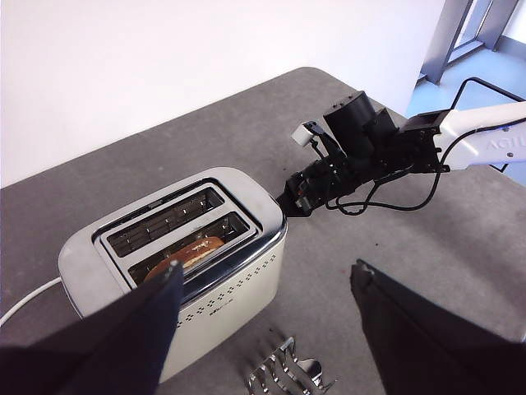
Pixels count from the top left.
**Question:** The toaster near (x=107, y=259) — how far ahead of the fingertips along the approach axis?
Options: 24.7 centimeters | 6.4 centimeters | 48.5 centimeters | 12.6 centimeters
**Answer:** 24.7 centimeters

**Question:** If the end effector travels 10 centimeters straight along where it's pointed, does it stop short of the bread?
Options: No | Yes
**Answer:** Yes

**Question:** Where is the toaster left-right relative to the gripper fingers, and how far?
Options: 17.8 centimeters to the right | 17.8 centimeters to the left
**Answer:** 17.8 centimeters to the left

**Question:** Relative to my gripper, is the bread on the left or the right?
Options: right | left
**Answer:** left

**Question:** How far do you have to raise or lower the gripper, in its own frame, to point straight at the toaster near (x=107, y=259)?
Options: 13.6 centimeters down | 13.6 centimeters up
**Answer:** 13.6 centimeters down

